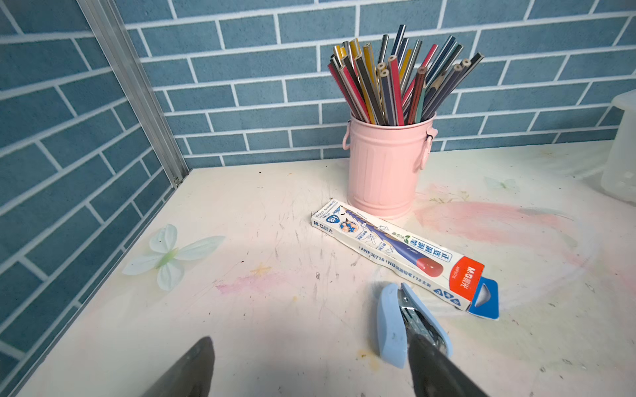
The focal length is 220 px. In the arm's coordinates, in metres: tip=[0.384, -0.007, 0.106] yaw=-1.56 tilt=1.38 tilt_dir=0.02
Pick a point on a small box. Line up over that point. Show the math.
Small box: at (445, 272)
Spot straight below the gripper: below the image
Error right in the image ≈ 0.128 m
Error up in the image ≈ 0.095 m
Image right, in the arm's axes = (cos(yaw), sin(yaw)) = (cos(-1.56), sin(-1.56)) = (0.011, -1.000)
Image up, in the arm's axes = (-sin(yaw), cos(yaw)) = (1.000, 0.011)
Move = error right × image right + error up × image up = 0.128 × (0.011, -1.000) + 0.095 × (1.000, 0.011) = (0.096, -0.127) m
Target = tip + move = (0.384, -0.007) + (0.096, -0.127) = (0.480, -0.134) m
Distance to move = √(0.096² + (-0.127)²) = 0.159 m
Lined up before the move (within 0.02 m)? 0.159 ≥ 0.02, so no
